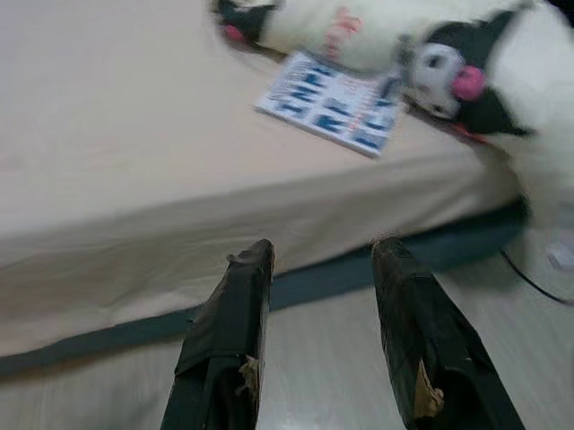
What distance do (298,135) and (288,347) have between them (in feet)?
1.599

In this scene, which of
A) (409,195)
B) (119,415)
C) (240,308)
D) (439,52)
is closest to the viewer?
(240,308)

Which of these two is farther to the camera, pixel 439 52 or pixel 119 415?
pixel 119 415

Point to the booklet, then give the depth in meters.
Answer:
(336, 104), 0.563 meters

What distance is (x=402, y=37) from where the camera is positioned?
53.9 cm

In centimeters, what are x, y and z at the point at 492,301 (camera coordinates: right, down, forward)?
(50.7, 22.8, 89.7)

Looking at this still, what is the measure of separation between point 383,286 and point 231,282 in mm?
38

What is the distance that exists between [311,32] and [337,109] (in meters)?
0.139

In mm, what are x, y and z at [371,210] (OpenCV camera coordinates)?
(141, 1, 612)

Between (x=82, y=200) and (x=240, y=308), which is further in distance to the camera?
(x=82, y=200)

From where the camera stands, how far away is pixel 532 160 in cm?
48.6

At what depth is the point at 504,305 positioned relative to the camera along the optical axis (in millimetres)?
890

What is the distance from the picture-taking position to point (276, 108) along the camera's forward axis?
56.4 centimetres

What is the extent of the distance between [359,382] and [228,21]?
29.21 inches

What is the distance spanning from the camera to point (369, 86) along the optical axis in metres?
0.574

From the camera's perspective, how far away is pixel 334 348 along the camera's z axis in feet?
2.643

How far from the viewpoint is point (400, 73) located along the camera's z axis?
0.551 m

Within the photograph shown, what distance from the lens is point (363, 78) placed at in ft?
1.909
